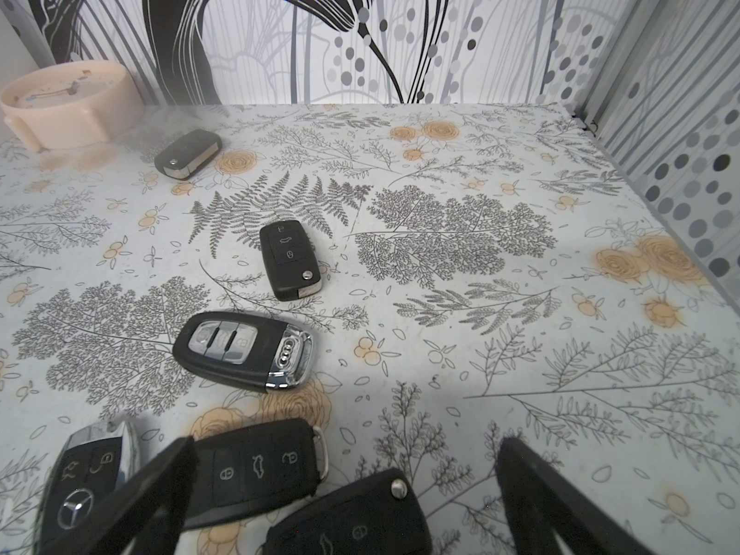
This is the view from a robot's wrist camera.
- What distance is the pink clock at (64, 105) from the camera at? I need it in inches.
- around 11.1 inches
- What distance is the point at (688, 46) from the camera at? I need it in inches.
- around 12.8 inches
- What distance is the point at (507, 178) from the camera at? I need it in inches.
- around 11.6 inches
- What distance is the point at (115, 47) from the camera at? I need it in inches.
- around 13.9 inches
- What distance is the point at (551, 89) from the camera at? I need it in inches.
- around 16.2 inches
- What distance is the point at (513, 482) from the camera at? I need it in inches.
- around 3.6 inches
